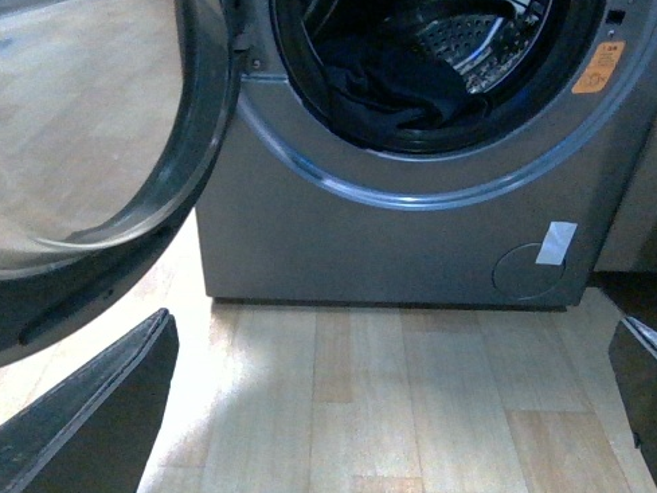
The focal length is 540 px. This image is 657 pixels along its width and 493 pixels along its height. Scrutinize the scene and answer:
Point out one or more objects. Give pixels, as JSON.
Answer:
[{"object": "open door", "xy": [46, 133]}]

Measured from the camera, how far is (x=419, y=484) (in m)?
0.661

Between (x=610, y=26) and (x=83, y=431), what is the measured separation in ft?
2.329

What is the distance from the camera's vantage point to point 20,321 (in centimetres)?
40.8

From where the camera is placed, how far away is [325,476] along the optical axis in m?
0.667

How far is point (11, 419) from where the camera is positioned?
0.073 meters

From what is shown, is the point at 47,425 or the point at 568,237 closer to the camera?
the point at 47,425

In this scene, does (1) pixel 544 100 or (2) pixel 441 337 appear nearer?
(1) pixel 544 100

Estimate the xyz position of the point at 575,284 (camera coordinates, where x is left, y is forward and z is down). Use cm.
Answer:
(-40.7, 87.2, 6.2)

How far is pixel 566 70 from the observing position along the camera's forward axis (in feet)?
2.171

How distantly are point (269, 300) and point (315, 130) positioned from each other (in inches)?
12.39

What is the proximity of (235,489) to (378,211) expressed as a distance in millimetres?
418

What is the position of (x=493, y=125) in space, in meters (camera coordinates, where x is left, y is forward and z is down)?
(-0.224, 0.718, -0.164)

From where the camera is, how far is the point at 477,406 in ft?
2.488

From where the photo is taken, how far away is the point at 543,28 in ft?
2.151

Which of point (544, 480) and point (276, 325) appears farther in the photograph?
point (276, 325)

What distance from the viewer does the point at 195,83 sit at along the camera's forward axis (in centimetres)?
56.5
